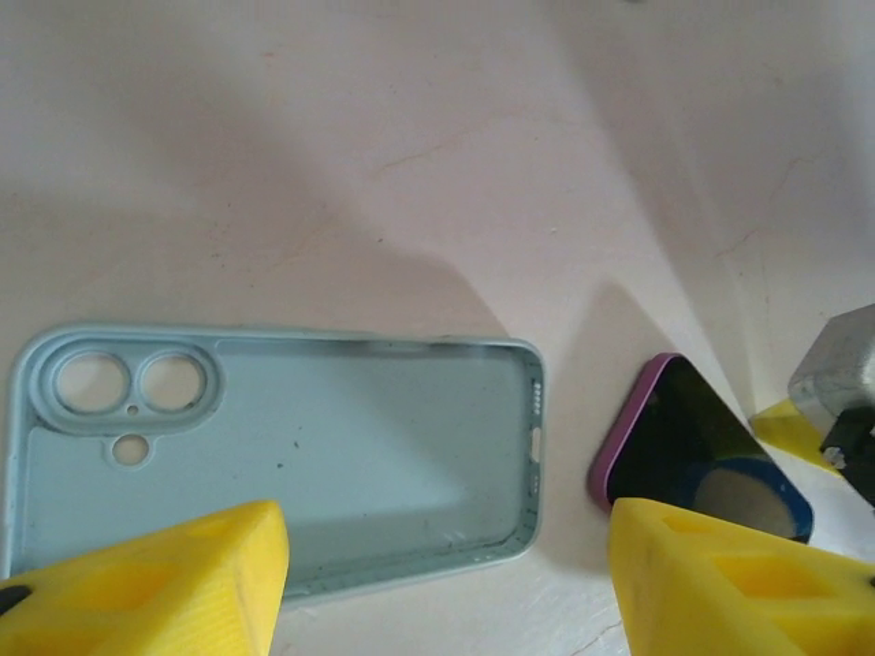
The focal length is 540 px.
The along-axis distance from the fingertips to the phone @ (678, 450) works out to 11 cm.
The off-center distance of the phone @ (678, 450) from the gripper centerline is 10 cm to the right.
